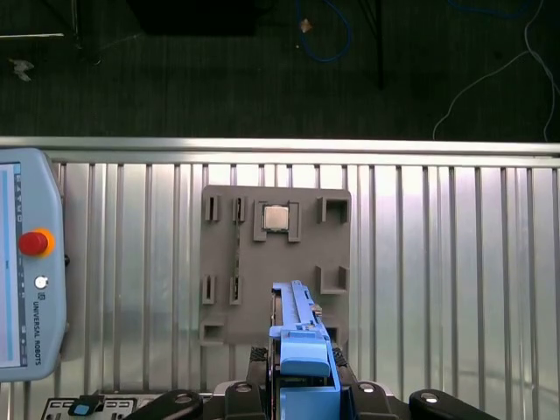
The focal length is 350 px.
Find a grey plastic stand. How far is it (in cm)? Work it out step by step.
Pixel: (267, 236)
Edges: (201, 265), (348, 268)
Size in the image = √((348 - 201)² + (268 - 265)²) = 147 px
Actual size ≈ 19.9 cm
Distance from the camera = focal length · actual size / size in the image = 350 · 19.9 / 147 = 47.4 cm
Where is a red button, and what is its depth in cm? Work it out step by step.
Pixel: (33, 242)
Edges: (33, 232), (33, 255)
Size in the image = 255 - 232 = 23 px
Actual size ≈ 2.9 cm
Distance from the camera = focal length · actual size / size in the image = 350 · 2.9 / 23 = 44.1 cm
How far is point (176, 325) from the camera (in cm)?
47.8
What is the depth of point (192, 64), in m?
1.313
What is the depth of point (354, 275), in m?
0.494
